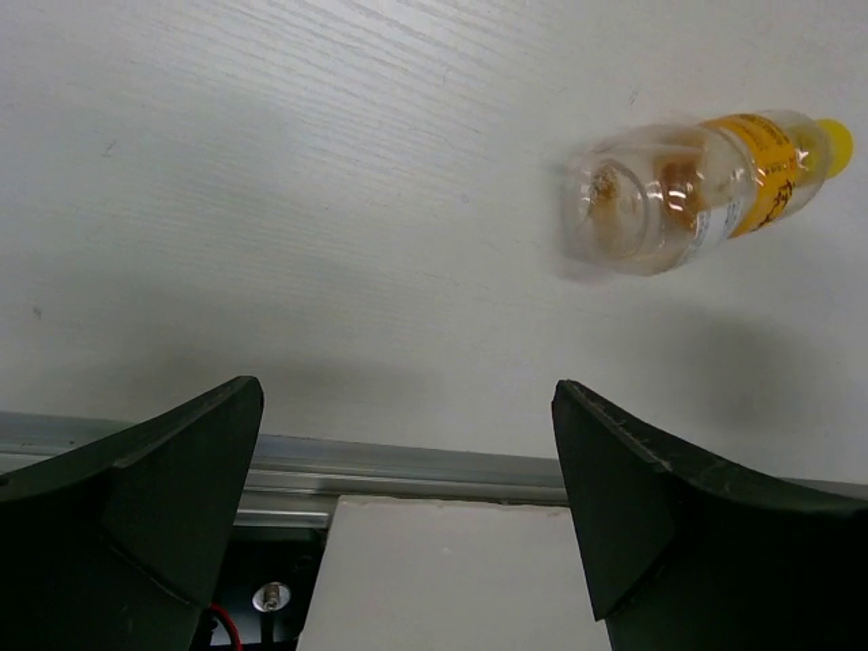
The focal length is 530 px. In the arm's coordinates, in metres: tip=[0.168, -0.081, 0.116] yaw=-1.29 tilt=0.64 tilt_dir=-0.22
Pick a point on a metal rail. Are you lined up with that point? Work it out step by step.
Metal rail: at (407, 468)
Spot straight below the gripper: (334, 295)
Offset right in the picture ≈ 0.036 m
Offset up in the picture ≈ -0.106 m
Picture right, in the arm's axes = (cos(yaw), sin(yaw)) = (cos(-1.29), sin(-1.29)) = (0.277, -0.961)
Picture up, in the arm's axes = (-sin(yaw), cos(yaw)) = (0.961, 0.277)
Move = offset right × picture right + offset up × picture up = 0.036 × (0.277, -0.961) + (-0.106) × (0.961, 0.277) = (-0.092, -0.064) m
Target = tip + move = (0.168, -0.081) + (-0.092, -0.064) = (0.076, -0.145) m
Length of the move = √((-0.092)² + (-0.064)²) = 0.112 m
Lined up (within 0.02 m)? 0.112 ≥ 0.02, so no
